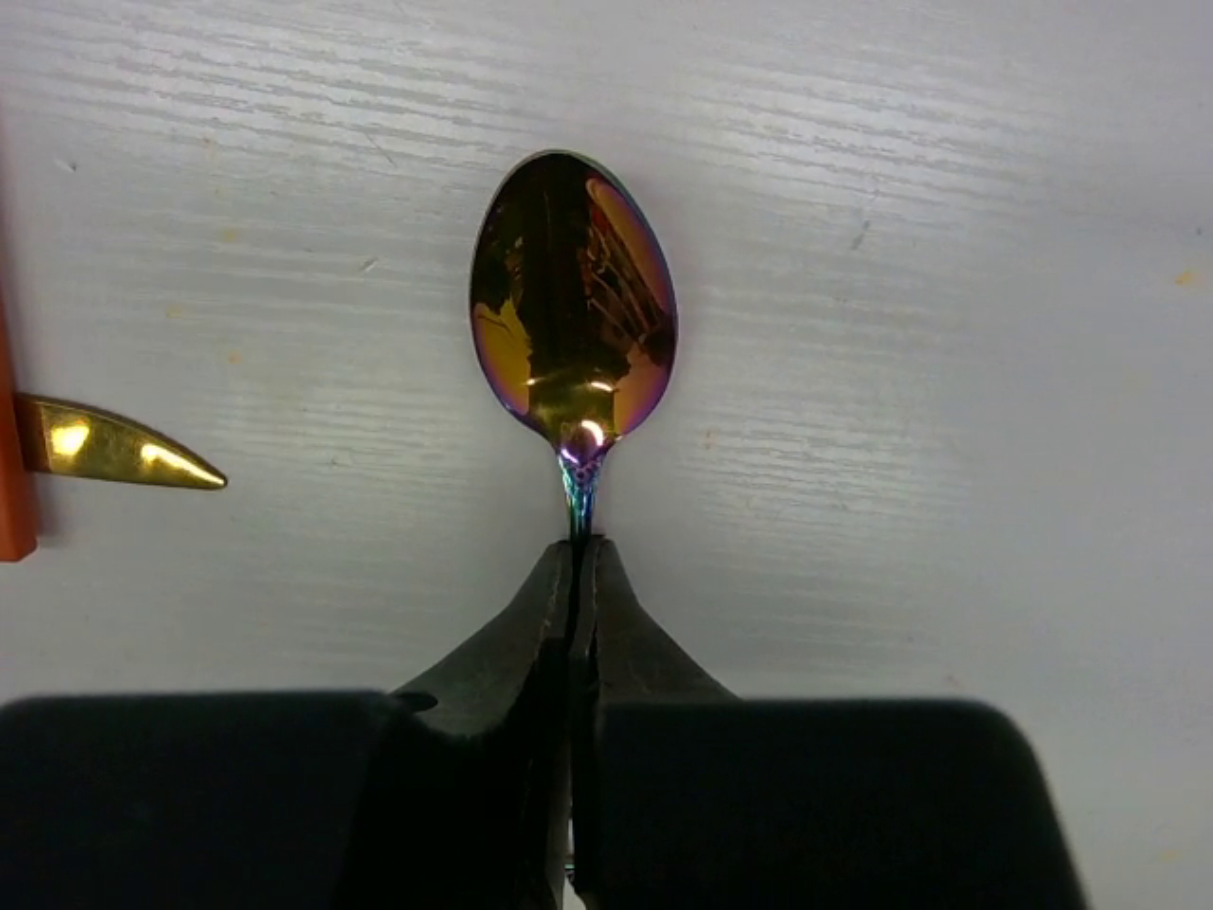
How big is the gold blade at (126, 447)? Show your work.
True size ≈ 3.2 cm
Endpoints: (20, 431), (202, 459)
Size in the image = √((202 - 20)² + (459 - 431)²) = 184 px
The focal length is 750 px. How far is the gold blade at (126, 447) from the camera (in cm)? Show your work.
Depth = focal length × true size / size in the image = 750 × 3.2 / 184 = 13.0 cm
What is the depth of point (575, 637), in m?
0.095
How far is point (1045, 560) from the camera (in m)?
0.154
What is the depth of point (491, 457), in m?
0.142
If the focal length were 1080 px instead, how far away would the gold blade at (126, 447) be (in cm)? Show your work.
Depth = focal length × true size / size in the image = 1080 × 3.2 / 184 = 18.8 cm
